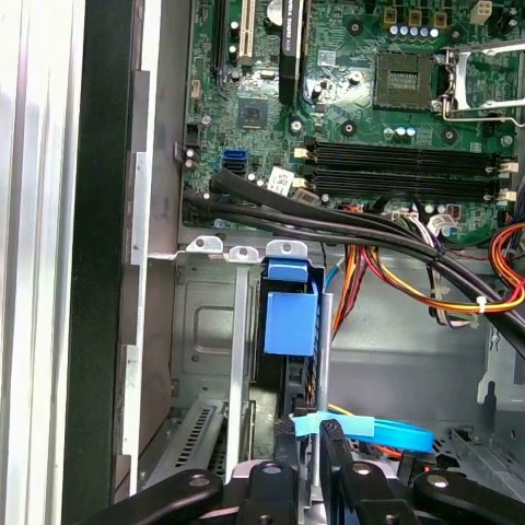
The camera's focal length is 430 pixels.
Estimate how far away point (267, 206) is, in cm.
25.1
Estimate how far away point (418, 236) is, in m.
0.27
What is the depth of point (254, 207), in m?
0.26
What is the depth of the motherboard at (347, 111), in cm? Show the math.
Actual size ~ 24.1 cm
Edge pixels: (187, 102), (512, 122)
Size in pixels = sqrt((512 - 187)**2 + (122 - 102)**2) = 326 px
Distance from the camera = focal length * actual size / size in pixels = 430 * 24.1 / 326 = 31.8 cm
